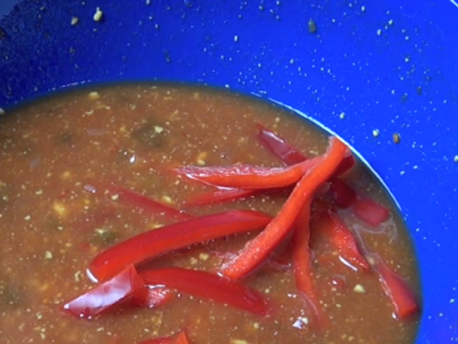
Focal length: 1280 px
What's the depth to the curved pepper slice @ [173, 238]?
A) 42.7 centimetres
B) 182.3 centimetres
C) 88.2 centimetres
A
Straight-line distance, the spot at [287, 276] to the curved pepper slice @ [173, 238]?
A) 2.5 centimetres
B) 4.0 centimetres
B
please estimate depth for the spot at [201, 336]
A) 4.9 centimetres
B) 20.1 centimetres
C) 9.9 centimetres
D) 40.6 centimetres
D
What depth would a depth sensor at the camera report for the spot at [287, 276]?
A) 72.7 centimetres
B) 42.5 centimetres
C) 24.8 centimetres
B
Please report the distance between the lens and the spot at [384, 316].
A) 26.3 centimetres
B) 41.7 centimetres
B
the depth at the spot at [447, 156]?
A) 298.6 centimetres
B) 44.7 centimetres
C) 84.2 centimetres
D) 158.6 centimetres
B
